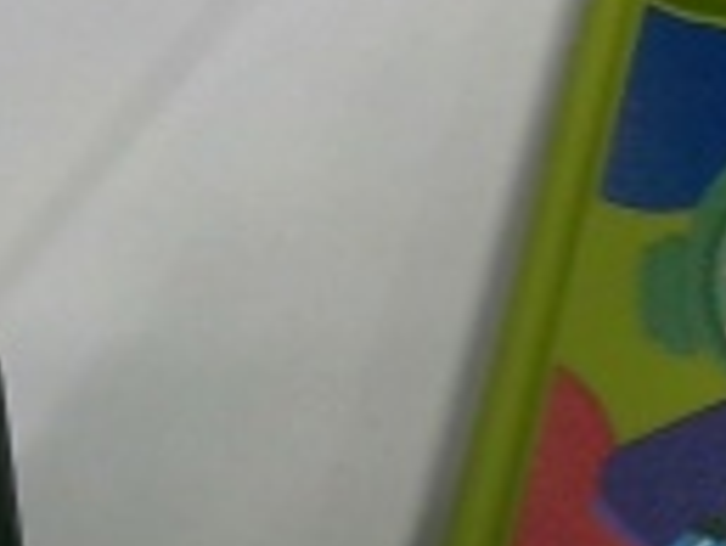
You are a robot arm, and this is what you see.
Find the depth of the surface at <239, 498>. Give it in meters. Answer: around 0.138 m
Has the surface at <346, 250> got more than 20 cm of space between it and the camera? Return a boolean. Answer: false
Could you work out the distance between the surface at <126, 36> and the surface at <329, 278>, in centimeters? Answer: around 4.9 cm
